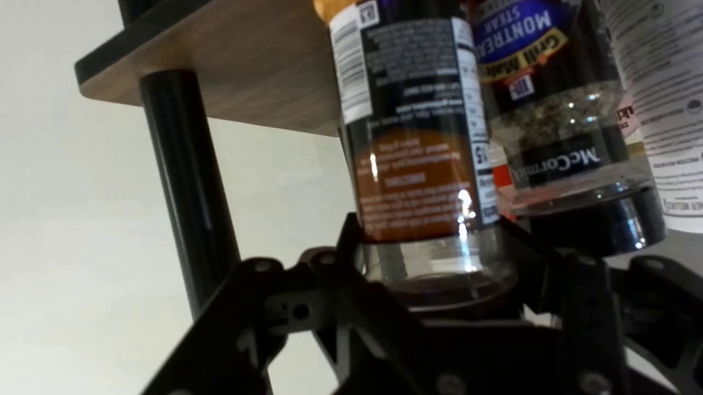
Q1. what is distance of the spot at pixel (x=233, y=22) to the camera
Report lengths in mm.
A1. Roughly 178 mm.

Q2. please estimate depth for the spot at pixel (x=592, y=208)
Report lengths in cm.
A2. Roughly 14.1 cm.

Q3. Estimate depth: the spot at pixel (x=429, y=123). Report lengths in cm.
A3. Roughly 12.0 cm.

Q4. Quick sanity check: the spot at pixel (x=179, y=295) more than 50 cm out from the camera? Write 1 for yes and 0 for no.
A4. 1

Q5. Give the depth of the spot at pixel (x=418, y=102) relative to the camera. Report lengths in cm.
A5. Roughly 12.0 cm.

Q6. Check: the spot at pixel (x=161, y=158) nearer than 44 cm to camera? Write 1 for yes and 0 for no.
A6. 1

